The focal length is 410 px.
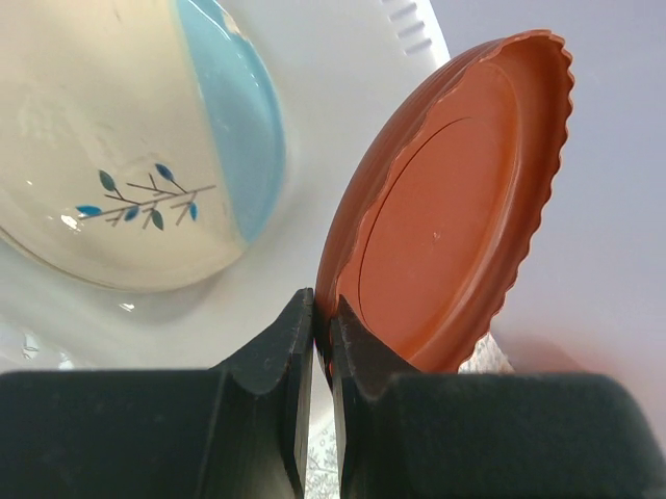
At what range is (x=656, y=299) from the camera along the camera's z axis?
0.442m

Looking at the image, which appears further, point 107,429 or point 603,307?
point 603,307

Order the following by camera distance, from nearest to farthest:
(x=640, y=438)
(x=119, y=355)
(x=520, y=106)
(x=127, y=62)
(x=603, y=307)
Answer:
(x=640, y=438), (x=520, y=106), (x=127, y=62), (x=119, y=355), (x=603, y=307)

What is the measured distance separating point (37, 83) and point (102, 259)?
0.103 metres

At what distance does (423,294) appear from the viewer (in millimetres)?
200

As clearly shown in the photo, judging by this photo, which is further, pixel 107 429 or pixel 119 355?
pixel 119 355

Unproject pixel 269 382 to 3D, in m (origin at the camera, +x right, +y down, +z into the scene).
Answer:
(-0.010, 0.023, 0.071)

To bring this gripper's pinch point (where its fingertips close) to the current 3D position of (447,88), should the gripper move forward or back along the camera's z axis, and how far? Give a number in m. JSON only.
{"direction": "back", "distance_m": 0.029}

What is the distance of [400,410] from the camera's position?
3.9 cm

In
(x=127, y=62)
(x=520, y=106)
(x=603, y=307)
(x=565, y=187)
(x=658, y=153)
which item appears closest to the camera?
(x=520, y=106)

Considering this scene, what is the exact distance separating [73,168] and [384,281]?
0.629ft

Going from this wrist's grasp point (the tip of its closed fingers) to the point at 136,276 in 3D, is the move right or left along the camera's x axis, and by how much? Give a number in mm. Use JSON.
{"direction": "left", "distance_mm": 120}

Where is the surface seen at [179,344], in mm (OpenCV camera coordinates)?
(-108, 68, 303)

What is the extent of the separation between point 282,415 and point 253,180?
263 millimetres

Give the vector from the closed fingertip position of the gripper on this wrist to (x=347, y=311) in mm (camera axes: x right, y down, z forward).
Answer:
(8, -1, -27)

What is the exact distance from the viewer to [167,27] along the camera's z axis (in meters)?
0.268

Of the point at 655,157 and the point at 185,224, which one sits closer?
the point at 185,224

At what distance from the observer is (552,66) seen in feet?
0.563

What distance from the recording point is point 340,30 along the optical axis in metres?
0.278

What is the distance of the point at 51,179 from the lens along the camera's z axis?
0.749 feet

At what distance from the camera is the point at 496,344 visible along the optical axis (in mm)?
706

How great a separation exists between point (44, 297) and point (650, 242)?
50.0 centimetres

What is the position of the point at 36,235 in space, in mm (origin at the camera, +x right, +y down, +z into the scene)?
(-165, -10, 232)

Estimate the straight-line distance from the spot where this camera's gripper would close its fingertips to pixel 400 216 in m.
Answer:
0.046

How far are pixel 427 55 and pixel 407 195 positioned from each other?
0.513 feet

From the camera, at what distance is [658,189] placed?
1.098 ft

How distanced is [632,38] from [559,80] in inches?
5.46
